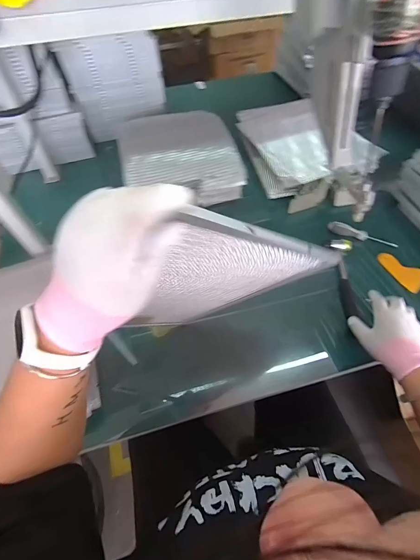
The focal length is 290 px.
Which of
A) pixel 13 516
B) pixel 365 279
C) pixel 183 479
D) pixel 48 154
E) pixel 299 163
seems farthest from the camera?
pixel 365 279

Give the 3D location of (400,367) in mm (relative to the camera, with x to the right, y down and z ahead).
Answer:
(297, 136, 455)

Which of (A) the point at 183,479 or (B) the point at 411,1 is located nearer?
(B) the point at 411,1

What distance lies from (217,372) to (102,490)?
621mm

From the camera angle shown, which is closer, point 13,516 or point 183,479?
point 13,516

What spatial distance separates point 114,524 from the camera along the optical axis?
94.4 centimetres

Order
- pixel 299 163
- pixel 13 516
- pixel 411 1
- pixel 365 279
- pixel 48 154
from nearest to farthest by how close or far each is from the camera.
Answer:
pixel 411 1, pixel 13 516, pixel 299 163, pixel 48 154, pixel 365 279

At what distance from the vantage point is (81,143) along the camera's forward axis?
850 mm

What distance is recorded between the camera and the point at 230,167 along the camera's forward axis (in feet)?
2.26

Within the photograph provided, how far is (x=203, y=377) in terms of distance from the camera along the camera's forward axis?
2.466 feet

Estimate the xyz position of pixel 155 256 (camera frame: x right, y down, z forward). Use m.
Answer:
(-0.039, -0.018, 0.209)

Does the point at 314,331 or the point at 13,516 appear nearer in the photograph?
the point at 13,516

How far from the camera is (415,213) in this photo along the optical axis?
70.6 centimetres

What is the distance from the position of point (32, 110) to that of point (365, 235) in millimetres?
884

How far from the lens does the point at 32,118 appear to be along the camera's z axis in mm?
728

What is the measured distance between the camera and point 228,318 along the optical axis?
2.475ft

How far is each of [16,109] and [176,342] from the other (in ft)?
2.29

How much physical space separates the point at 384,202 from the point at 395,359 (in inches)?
18.37

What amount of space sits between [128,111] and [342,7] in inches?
31.10

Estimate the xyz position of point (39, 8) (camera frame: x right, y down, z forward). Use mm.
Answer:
(-220, -350, 358)

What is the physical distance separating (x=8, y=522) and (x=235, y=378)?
54.1cm

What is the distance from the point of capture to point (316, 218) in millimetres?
762

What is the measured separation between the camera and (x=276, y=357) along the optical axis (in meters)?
0.72
